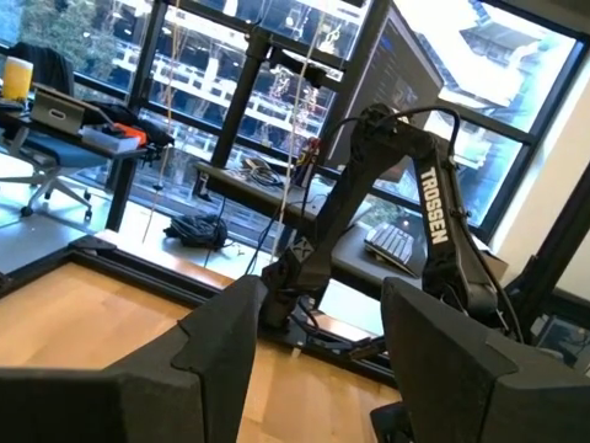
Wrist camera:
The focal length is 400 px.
**Question:** The spot at (218, 70) and the spot at (228, 159): which of them is farther from the lens?
**Answer:** The spot at (218, 70) is the farther one.

**Question:** Determine whether the spot at (382, 268) or the spot at (170, 346) is closer to the camera.
**Answer:** The spot at (170, 346) is the nearer one.

**Question:** What is the distance between the camera and the spot at (74, 261)? A rough figure will do.
**Answer:** Roughly 680 millimeters from the viewpoint.

**Question:** Work out how far the spot at (440, 305) is from the camera's viewpoint. A rough figure will do.
**Answer:** 83 millimeters.

**Question:** I need the actual distance from the spot at (74, 261) to the spot at (382, 268), not the on-screen one. A rough figure will do.
**Answer:** I get 768 millimeters.

